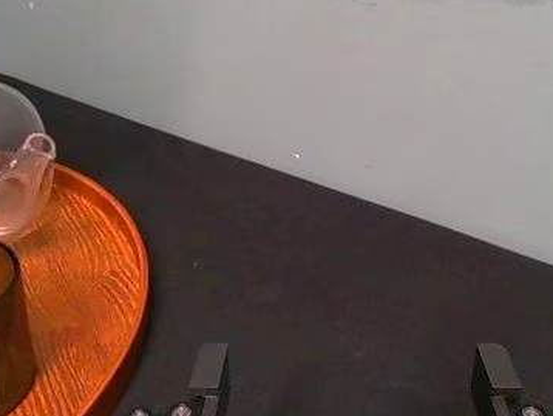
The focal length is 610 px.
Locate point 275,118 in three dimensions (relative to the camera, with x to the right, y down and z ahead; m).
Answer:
(0.000, -0.071, 0.481)

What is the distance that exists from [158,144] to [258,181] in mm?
103

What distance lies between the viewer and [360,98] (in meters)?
0.43

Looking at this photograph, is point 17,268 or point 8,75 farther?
point 8,75

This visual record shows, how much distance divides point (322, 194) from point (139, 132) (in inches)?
7.10

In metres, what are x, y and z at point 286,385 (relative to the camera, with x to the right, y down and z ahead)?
(0.005, 0.087, 0.303)

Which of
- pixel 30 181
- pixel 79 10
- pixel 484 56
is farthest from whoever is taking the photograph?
pixel 79 10

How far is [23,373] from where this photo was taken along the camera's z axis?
0.28m

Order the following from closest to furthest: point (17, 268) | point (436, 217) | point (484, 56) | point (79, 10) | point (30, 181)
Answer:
point (17, 268), point (30, 181), point (484, 56), point (436, 217), point (79, 10)

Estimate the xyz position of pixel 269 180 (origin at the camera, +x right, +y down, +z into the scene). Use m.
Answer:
(-0.005, -0.022, 0.481)

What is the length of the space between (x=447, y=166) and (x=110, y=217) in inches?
9.07

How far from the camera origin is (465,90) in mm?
390

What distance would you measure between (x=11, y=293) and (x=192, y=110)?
0.960 ft

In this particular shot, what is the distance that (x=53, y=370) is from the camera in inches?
11.77

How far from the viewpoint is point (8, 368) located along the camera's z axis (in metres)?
0.27

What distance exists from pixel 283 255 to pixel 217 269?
0.146 feet

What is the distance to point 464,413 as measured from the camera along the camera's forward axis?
0.29m

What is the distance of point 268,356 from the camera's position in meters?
0.32

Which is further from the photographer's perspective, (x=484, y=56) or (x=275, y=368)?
(x=484, y=56)

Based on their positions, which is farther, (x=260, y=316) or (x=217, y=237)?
(x=217, y=237)

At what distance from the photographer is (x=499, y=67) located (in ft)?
1.22

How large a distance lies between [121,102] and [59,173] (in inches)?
5.79

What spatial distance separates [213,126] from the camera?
519mm
